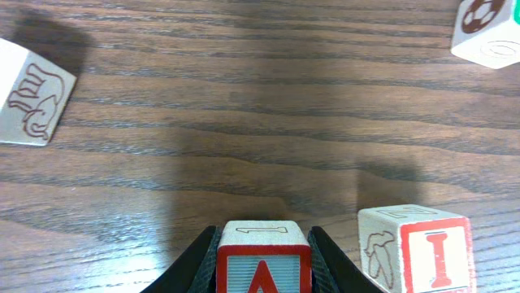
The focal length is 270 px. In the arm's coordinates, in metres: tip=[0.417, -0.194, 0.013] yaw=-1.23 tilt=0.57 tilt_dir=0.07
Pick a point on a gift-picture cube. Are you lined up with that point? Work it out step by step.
Gift-picture cube: at (264, 248)
Where the gripper would land: (259, 240)
Offset right in the picture ~ -0.002 m
Offset up in the picture ~ 0.003 m
Picture right, in the arm's axes = (cos(yaw), sin(yaw)) = (cos(-1.23), sin(-1.23)) = (0.334, -0.942)
Picture up, in the arm's axes = (-sin(yaw), cos(yaw)) = (0.942, 0.334)
Move = offset right * picture right + offset up * picture up = -0.002 * (0.334, -0.942) + 0.003 * (0.942, 0.334) = (0.002, 0.003) m
New position = tip + move = (0.417, -0.194) + (0.002, 0.003) = (0.419, -0.191) m
Distance to move = sqrt(0.002**2 + 0.003**2) = 0.004 m
Lined up (within 0.02 m)? 0.004 < 0.02, so yes
